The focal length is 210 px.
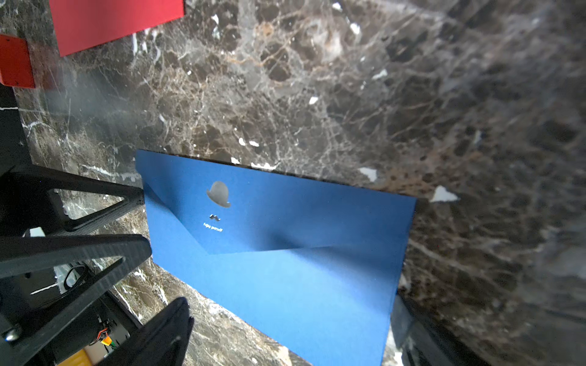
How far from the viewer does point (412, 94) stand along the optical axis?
0.078 meters

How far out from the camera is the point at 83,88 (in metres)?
0.219

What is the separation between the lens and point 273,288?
0.134 metres

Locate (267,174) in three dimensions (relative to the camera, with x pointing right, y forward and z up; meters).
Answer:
(-0.013, 0.118, 0.007)

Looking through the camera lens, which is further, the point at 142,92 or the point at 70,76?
the point at 70,76

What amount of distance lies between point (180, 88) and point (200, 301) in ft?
0.551

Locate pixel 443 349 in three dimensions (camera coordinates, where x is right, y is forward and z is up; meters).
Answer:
(0.048, 0.063, -0.046)

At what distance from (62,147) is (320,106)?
0.394 m

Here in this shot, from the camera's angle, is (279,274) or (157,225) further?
(157,225)

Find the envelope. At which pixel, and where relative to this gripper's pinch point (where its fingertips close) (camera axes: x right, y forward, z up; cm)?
(285, 253), offset (-0.3, 2.7, 1.4)

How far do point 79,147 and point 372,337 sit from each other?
0.365 metres

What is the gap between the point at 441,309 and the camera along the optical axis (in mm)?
88

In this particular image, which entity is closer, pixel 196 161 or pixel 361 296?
pixel 361 296

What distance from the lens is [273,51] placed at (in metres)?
0.102

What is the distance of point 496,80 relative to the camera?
0.066 m

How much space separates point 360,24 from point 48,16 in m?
0.346

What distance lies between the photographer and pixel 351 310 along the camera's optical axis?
0.108 metres

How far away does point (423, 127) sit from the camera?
0.078m
